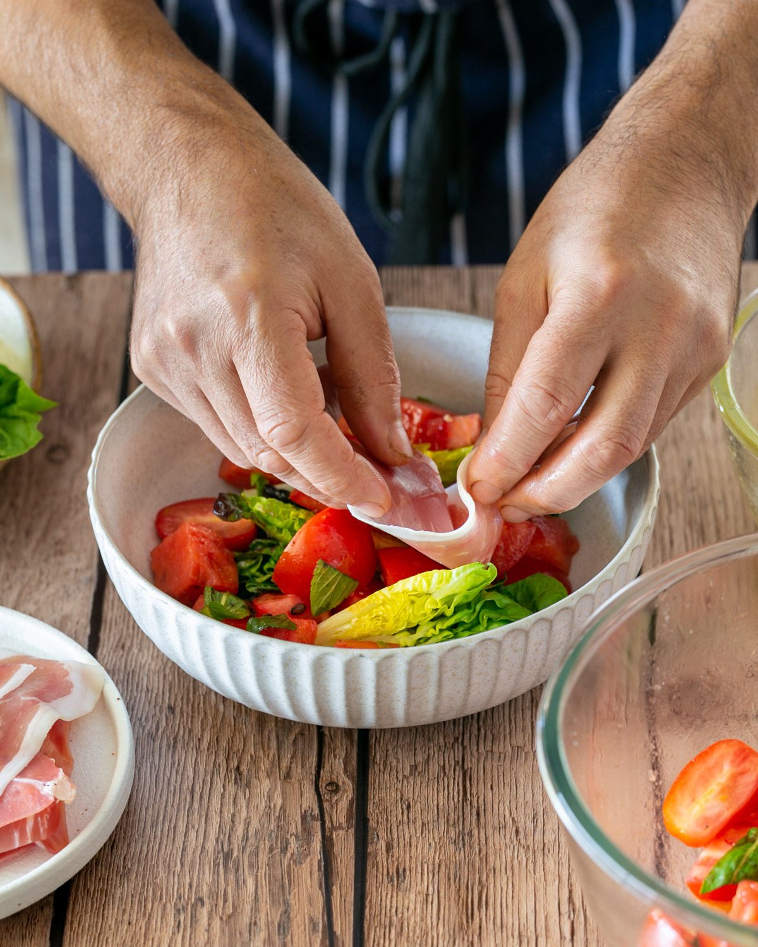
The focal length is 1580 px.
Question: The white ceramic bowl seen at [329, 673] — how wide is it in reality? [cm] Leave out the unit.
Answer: 20.9

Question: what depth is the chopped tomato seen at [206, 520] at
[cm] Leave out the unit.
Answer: 70.6

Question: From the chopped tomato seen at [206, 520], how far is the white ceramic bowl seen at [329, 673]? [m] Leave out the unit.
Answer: 0.132

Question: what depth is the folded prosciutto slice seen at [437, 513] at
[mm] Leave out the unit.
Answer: 662

